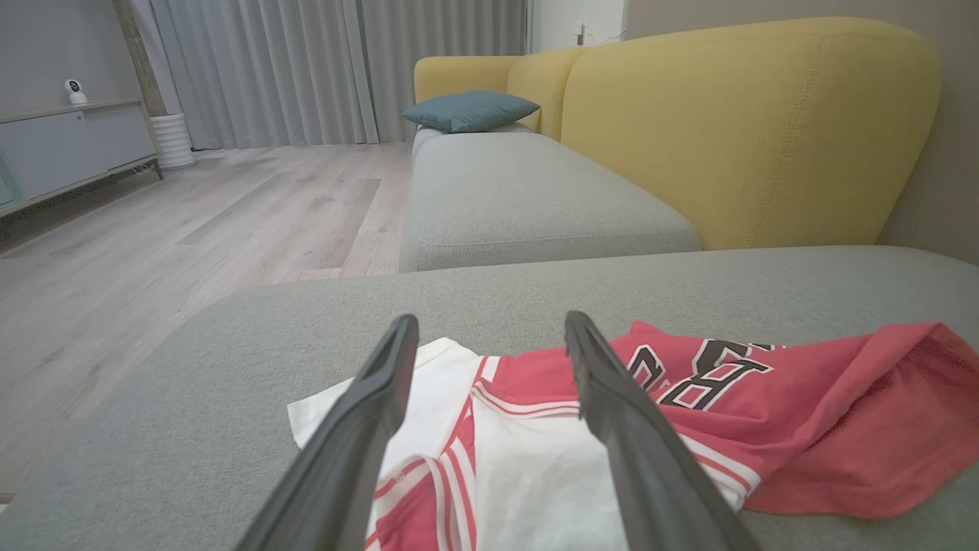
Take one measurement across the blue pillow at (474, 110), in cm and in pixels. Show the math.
Physical span ≈ 65.4 cm
Opposite edges: (402, 114), (539, 108)
Apparent span = √((539 - 402)² + (114 - 108)²) = 137 px
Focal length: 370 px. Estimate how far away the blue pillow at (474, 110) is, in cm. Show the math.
Depth = focal length × physical span / apparent span = 370 × 65.4 / 137 = 176.6 cm
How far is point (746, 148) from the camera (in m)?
0.62
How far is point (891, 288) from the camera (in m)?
0.40
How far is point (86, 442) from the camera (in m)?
0.26
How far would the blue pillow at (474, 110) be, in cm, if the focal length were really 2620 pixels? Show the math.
Depth = focal length × physical span / apparent span = 2620 × 65.4 / 137 = 1250.7 cm
